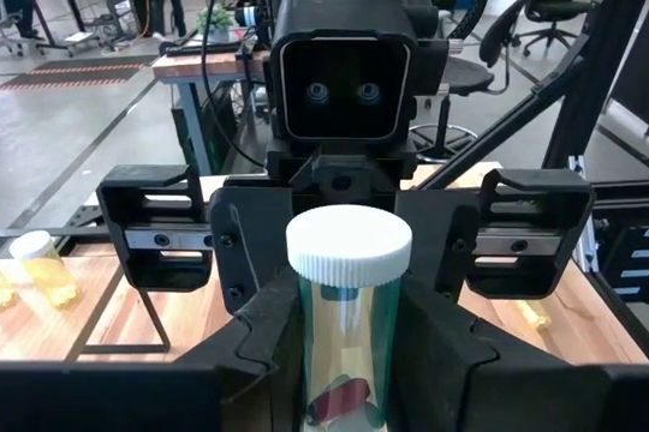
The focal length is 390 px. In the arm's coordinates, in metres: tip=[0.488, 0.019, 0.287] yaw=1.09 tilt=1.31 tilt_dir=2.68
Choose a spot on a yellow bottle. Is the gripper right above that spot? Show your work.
Yellow bottle: at (31, 247)
Going straight down, the gripper lands at: (349, 286)
Gap right in the image ≈ -0.225 m
Gap up in the image ≈ 0.140 m
Image right, in the arm's axes = (cos(yaw), sin(yaw)) = (cos(1.09), sin(1.09)) = (0.462, 0.887)
Image up, in the arm's axes = (-sin(yaw), cos(yaw)) = (-0.887, 0.462)
Move = gap right × image right + gap up × image up = -0.225 × (0.462, 0.887) + 0.140 × (-0.887, 0.462) = (-0.228, -0.135) m
Target = tip + move = (0.488, 0.019) + (-0.228, -0.135) = (0.260, -0.116) m
Distance to move = √((-0.228)² + (-0.135)²) = 0.265 m
Lined up (within 0.02 m)? 0.265 ≥ 0.02, so no
